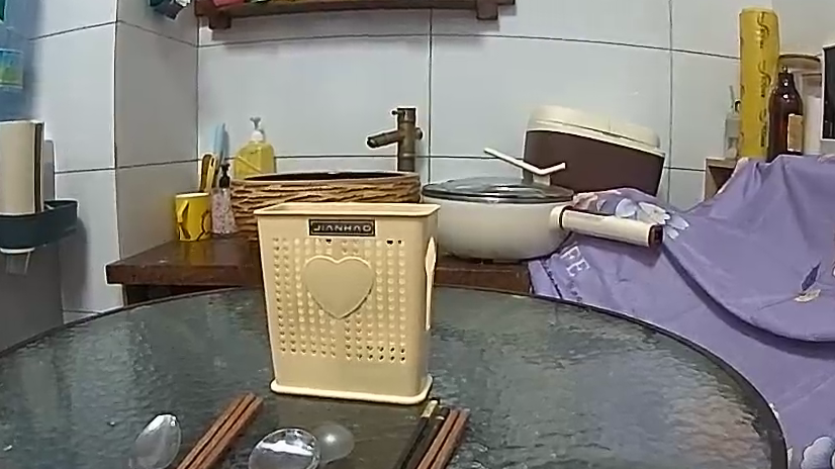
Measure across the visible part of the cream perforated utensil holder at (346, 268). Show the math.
Physical size ≈ 13.7 cm
Edges: (266, 299), (431, 304)
Size in pixels = √((431 - 266)² + (304 - 299)²) = 165 px
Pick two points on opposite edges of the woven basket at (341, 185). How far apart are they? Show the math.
Physical size ≈ 34.3 cm
Edges: (233, 212), (409, 172)
Size in pixels = √((409 - 233)² + (212 - 172)²) = 180 px
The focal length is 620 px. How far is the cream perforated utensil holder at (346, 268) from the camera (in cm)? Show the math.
Depth = focal length × physical size / size in pixels = 620 × 13.7 / 165 = 51.5 cm
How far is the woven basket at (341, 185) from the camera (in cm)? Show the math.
Depth = focal length × physical size / size in pixels = 620 × 34.3 / 180 = 118.1 cm
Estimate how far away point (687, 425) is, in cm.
45.6
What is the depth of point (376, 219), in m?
0.47
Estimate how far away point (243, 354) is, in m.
0.63
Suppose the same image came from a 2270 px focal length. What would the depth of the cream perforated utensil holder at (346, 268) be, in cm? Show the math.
Depth = focal length × physical size / size in pixels = 2270 × 13.7 / 165 = 188.5 cm
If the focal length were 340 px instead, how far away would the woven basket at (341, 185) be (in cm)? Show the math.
Depth = focal length × physical size / size in pixels = 340 × 34.3 / 180 = 64.8 cm
